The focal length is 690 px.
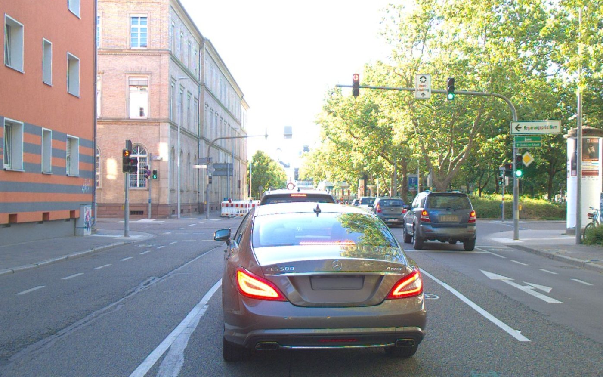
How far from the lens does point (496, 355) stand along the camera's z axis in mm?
6696

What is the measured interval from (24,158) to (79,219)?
5501mm

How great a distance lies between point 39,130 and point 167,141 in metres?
22.5

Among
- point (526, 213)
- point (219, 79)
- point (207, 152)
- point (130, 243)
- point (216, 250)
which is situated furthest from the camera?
point (219, 79)

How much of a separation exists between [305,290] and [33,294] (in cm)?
733

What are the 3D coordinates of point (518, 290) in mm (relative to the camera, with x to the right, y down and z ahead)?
(3745, 1670, 11857)

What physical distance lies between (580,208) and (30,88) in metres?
20.9

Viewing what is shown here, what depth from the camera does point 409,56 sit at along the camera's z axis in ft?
160

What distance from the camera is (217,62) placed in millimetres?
64682

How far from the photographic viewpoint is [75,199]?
25.2m

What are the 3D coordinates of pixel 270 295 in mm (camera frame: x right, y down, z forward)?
(-248, 832, 5668)

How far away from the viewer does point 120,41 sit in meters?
44.6

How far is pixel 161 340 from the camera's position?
7545 millimetres

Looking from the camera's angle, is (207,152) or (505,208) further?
(207,152)

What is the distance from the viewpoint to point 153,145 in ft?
146

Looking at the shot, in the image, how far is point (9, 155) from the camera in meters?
20.6

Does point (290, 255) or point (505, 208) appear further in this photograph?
point (505, 208)

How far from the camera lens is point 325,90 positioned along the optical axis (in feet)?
234

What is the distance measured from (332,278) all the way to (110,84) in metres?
41.4

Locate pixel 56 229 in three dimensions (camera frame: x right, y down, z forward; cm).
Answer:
(-832, 133, 2389)

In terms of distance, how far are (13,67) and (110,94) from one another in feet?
79.5

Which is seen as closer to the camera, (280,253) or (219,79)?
(280,253)

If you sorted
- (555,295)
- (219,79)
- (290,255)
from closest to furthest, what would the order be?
(290,255) → (555,295) → (219,79)
